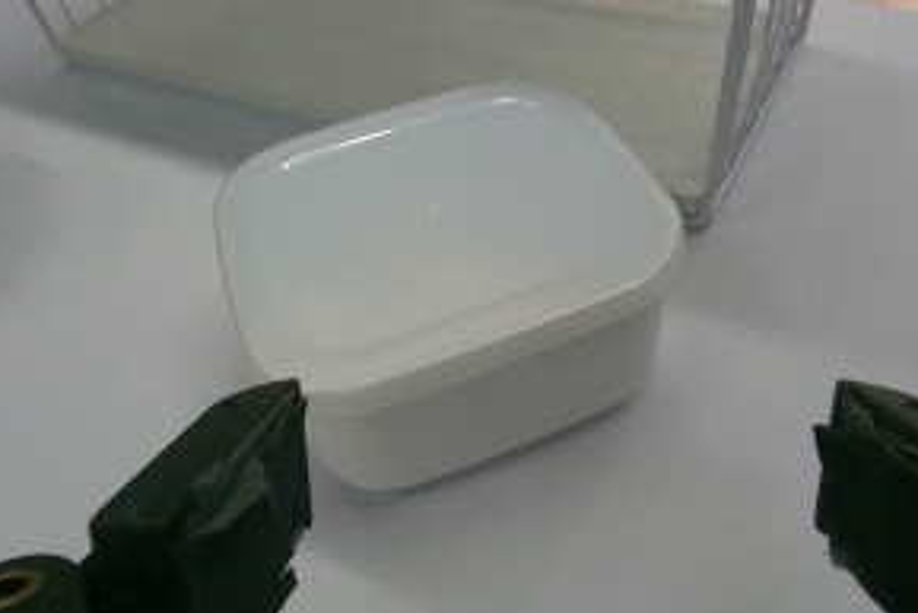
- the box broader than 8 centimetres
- Yes
